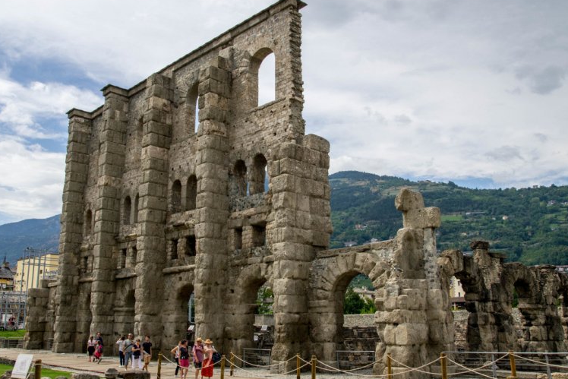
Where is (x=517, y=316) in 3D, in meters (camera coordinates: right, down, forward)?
(12.77, 6.95, 30.97)

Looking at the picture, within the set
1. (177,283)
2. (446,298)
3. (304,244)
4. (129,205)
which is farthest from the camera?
(129,205)

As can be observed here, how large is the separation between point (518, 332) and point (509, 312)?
5369 millimetres

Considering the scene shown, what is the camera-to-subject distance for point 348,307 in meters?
61.1

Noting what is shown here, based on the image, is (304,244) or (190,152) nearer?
(304,244)

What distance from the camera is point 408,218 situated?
16594mm

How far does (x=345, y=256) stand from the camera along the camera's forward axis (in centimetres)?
1804

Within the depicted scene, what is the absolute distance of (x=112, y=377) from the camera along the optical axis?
1492 centimetres

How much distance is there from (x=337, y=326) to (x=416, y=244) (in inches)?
163

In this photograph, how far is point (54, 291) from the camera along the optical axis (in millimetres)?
32035

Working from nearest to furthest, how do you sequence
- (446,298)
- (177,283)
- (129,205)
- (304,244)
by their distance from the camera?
(446,298)
(304,244)
(177,283)
(129,205)

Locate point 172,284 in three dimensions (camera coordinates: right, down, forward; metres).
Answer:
(-4.76, 4.06, 23.67)

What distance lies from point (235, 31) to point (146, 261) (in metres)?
10.6

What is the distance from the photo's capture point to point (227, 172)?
22579 millimetres

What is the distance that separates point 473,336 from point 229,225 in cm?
998

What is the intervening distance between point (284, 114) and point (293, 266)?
582cm

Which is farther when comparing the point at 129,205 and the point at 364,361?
the point at 129,205

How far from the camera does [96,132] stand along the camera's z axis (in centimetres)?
3300

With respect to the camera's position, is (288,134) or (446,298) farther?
(288,134)

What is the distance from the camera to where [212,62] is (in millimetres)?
23282

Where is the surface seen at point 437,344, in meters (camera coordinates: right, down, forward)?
(4.17, 4.20, 15.23)

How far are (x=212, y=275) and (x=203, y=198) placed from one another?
2.99 meters

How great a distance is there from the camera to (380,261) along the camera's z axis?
16716 millimetres
